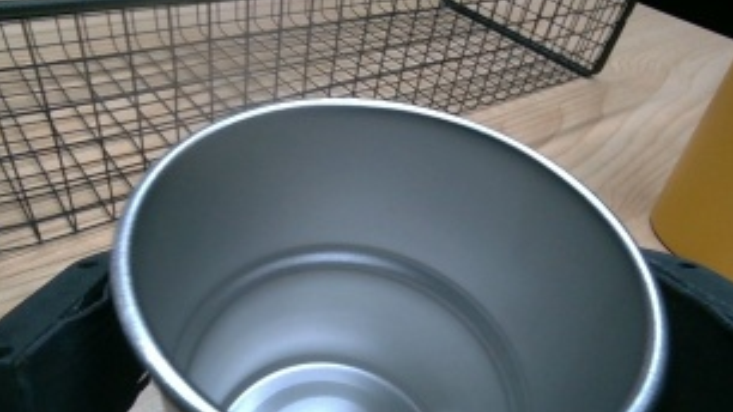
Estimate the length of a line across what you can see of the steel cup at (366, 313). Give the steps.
Actual size ≈ 6.6 cm
Edges: (118, 313), (664, 313)
Apparent size = 664 - 118 = 546 px
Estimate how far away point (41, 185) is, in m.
0.20
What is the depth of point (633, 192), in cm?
25.2
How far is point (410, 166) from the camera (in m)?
0.11
